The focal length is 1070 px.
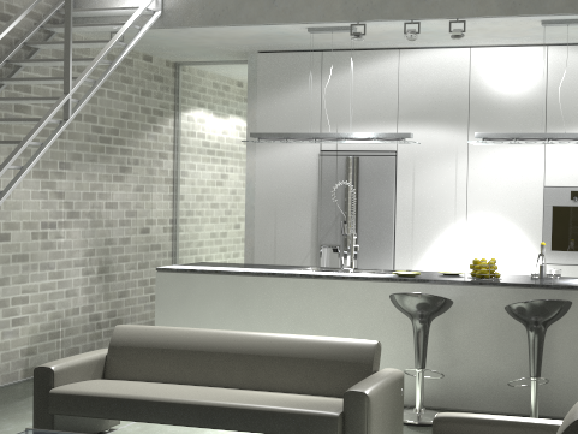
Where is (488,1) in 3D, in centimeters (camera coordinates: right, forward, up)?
(154, 820, 166)

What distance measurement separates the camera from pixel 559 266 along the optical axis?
9.50m

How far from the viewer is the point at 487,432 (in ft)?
16.4

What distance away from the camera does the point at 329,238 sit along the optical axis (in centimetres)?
1019

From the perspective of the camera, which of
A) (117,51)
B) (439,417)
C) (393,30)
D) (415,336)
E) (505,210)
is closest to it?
(439,417)

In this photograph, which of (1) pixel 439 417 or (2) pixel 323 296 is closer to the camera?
(1) pixel 439 417

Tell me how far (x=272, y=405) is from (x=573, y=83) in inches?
195

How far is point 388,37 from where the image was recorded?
9405 millimetres

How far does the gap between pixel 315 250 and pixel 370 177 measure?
901mm

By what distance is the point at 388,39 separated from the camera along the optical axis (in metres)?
9.48

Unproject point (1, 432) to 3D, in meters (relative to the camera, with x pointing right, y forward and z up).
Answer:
(-1.88, 7.02, -1.41)

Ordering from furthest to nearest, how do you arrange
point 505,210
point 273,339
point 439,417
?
point 505,210, point 273,339, point 439,417

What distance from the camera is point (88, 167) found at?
32.3 ft

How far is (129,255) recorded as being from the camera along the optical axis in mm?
10610

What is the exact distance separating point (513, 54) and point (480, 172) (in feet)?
3.63

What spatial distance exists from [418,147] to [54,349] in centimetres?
376

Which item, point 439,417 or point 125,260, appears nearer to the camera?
point 439,417

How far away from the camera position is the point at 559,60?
9479 mm

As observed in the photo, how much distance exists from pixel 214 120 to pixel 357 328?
391 centimetres

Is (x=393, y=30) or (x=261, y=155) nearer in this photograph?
(x=393, y=30)

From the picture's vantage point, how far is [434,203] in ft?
32.4

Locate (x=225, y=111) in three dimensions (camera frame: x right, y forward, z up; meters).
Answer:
(-0.67, 11.29, 1.12)

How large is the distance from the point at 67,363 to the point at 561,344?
3.50m
